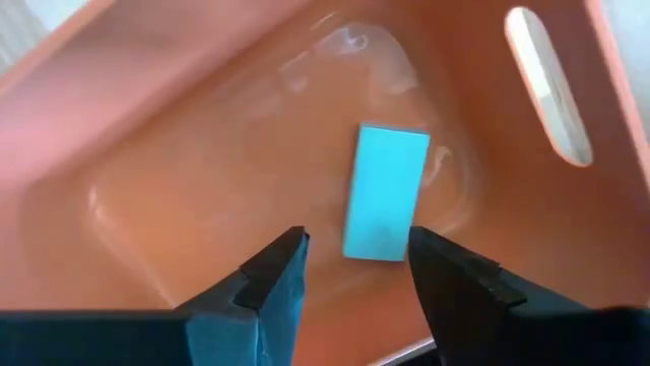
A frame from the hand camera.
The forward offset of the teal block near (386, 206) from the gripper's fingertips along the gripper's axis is two inches.
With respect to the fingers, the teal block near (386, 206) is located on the right.
